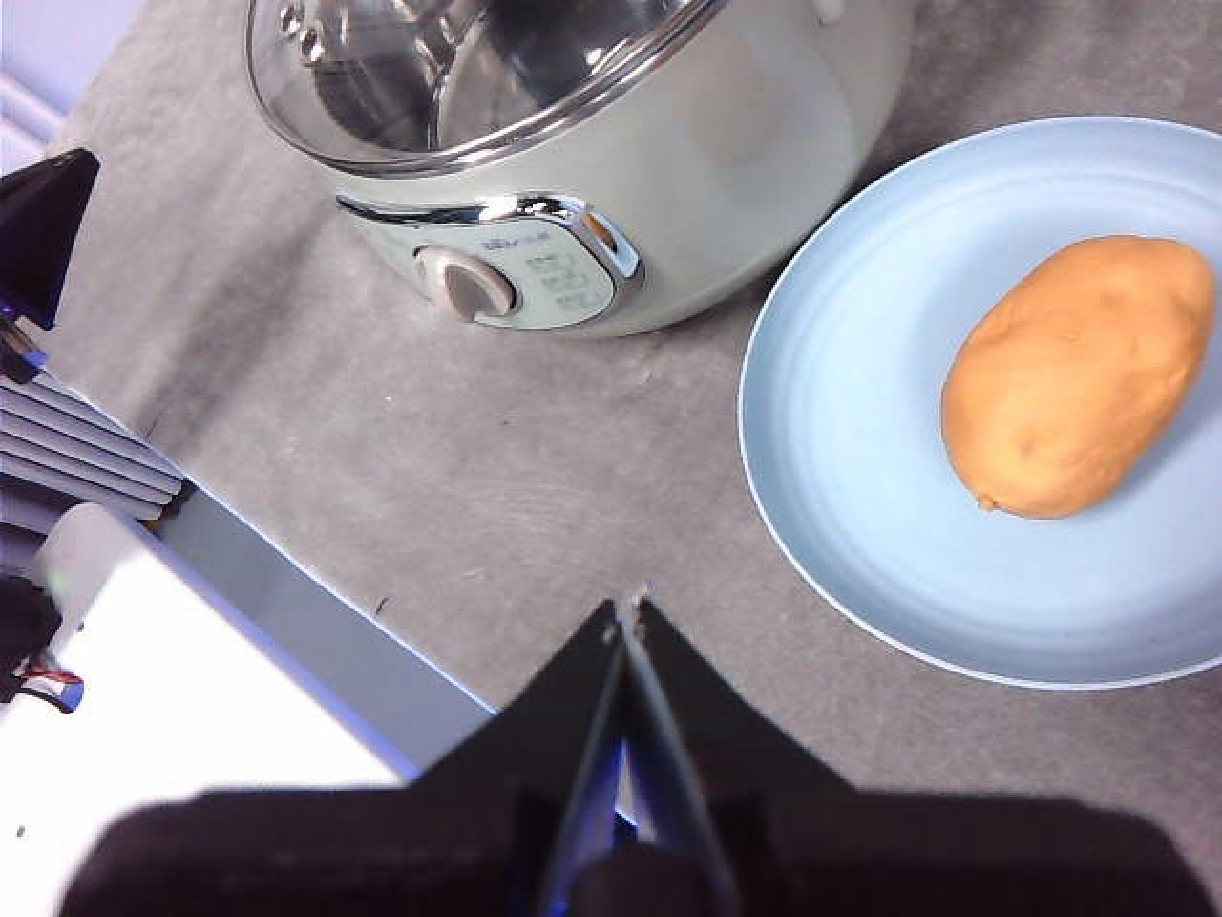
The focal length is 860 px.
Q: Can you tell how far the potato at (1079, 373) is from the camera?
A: Around 24.4 centimeters.
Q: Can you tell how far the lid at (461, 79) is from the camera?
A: Around 41.3 centimeters.
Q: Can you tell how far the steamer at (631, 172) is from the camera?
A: Around 27.9 centimeters.
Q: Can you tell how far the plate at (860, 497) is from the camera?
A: Around 31.4 centimeters.
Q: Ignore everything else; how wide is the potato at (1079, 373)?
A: roughly 6.0 centimeters
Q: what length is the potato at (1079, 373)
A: I'd put the potato at (1079, 373) at 9.4 centimeters.
